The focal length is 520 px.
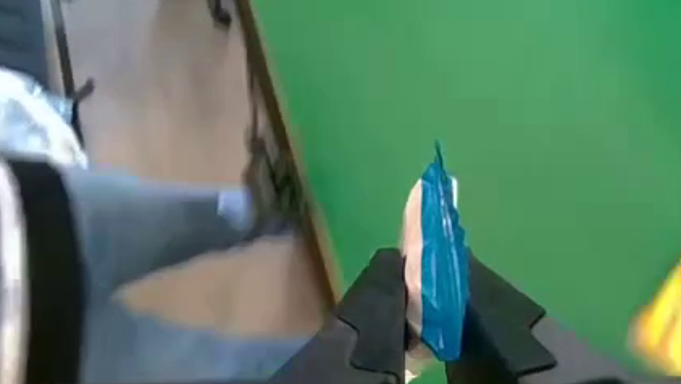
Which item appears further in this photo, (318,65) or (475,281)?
(318,65)

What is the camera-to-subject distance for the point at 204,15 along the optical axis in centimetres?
171.1

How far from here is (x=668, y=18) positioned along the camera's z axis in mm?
327

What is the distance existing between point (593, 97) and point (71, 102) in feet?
7.063

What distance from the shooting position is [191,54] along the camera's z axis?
1.728 m

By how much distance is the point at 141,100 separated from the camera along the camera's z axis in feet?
6.100

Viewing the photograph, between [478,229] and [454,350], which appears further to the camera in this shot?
[478,229]

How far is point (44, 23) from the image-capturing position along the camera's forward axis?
2.217 m

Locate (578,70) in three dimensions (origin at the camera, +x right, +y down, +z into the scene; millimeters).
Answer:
(168, -86, 355)

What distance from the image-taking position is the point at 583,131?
350mm

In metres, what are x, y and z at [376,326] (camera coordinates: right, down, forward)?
(0.005, 0.018, 0.070)

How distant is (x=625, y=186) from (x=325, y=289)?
25.1 cm

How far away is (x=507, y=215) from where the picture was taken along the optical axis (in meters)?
0.373

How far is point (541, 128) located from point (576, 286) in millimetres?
113

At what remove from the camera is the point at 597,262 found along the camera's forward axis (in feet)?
1.103

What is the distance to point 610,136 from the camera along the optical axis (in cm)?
33.9

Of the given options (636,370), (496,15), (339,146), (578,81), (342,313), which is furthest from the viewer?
(339,146)

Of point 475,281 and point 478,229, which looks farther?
point 478,229

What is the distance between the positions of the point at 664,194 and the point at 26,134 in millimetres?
2126

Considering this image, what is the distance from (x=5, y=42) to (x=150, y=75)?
66.7cm

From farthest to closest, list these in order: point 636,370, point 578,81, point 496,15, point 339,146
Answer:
point 339,146
point 496,15
point 578,81
point 636,370

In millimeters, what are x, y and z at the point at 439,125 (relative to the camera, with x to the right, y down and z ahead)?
(80, -53, 410)

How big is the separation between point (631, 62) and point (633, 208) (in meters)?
0.099
